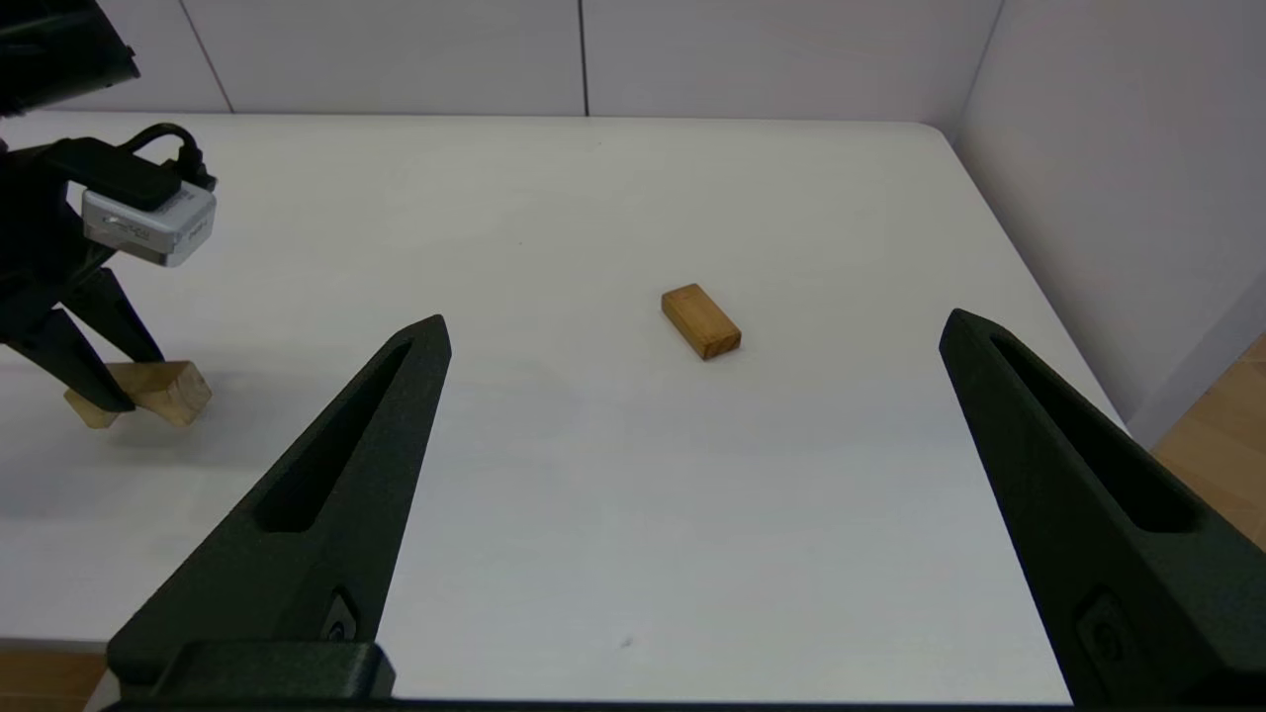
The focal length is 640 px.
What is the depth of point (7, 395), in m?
0.41
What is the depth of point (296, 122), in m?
0.70
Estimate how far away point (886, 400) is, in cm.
40.0
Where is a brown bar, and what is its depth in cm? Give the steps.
Pixel: (700, 320)
Edges: (681, 337), (717, 306)
Span in pixels = sqrt((717 - 681)^2 + (337 - 306)^2) = 48 px
Actual span: about 3.3 cm
Distance from the camera = focal length * actual span / span in pixels = 640 * 3.3 / 48 = 44.0 cm
